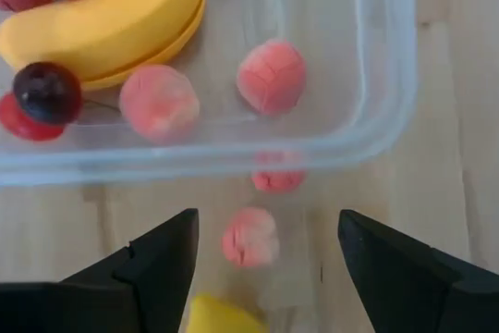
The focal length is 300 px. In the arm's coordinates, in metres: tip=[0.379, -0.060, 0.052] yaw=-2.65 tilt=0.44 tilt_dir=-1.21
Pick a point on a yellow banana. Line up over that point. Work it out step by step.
Yellow banana: at (103, 37)
Spot straight below the gripper: (261, 217)
Gap right in the image ~ -0.062 m
Gap up in the image ~ 0.070 m
Image right, in the arm's axes = (cos(yaw), sin(yaw)) = (cos(-2.65), sin(-2.65)) = (-0.882, -0.472)
Image up, in the arm's axes = (-sin(yaw), cos(yaw)) = (0.472, -0.882)
Move = gap right * image right + gap up * image up = -0.062 * (-0.882, -0.472) + 0.070 * (0.472, -0.882) = (0.088, -0.032) m
Goal = tip + move = (0.379, -0.060) + (0.088, -0.032) = (0.467, -0.092) m
Length of the move = sqrt(0.088**2 + (-0.032)**2) = 0.094 m
Already lined up (within 0.02 m)? 0.094 >= 0.02, so no
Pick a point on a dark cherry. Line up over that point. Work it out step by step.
Dark cherry: at (46, 91)
Spot straight below the gripper: (261, 217)
Gap right in the image ~ -0.082 m
Gap up in the image ~ 0.048 m
Image right, in the arm's axes = (cos(yaw), sin(yaw)) = (cos(-2.65), sin(-2.65)) = (-0.882, -0.472)
Image up, in the arm's axes = (-sin(yaw), cos(yaw)) = (0.472, -0.882)
Move = gap right * image right + gap up * image up = -0.082 * (-0.882, -0.472) + 0.048 * (0.472, -0.882) = (0.095, -0.004) m
Goal = tip + move = (0.379, -0.060) + (0.095, -0.004) = (0.474, -0.064) m
Length of the move = sqrt(0.095**2 + (-0.004)**2) = 0.095 m
Already lined up (within 0.02 m)? 0.095 >= 0.02, so no
